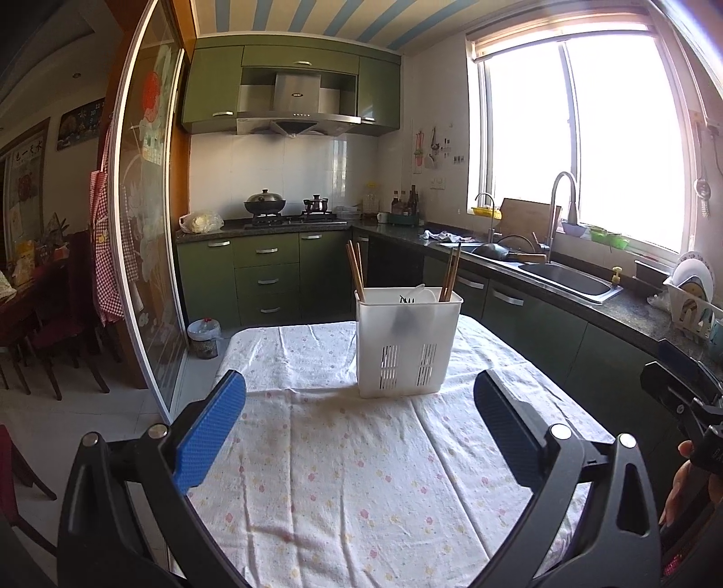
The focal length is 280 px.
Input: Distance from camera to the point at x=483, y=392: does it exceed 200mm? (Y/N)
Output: N
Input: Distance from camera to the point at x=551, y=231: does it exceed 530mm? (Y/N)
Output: Y
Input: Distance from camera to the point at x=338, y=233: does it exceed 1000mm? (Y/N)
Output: Y
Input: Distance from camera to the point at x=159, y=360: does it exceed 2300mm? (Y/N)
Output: N
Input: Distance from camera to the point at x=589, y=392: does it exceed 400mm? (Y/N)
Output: Y
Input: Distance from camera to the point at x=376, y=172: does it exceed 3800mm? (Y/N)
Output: N
